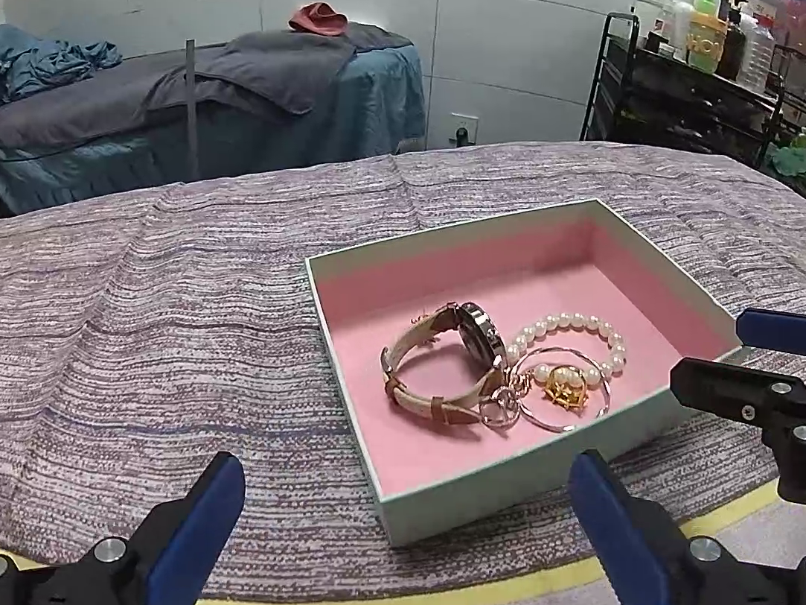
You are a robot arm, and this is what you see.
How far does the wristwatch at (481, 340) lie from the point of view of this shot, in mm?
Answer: About 217 millimetres
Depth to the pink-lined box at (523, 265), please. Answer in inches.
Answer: About 11.5 inches
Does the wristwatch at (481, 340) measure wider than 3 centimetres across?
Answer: Yep
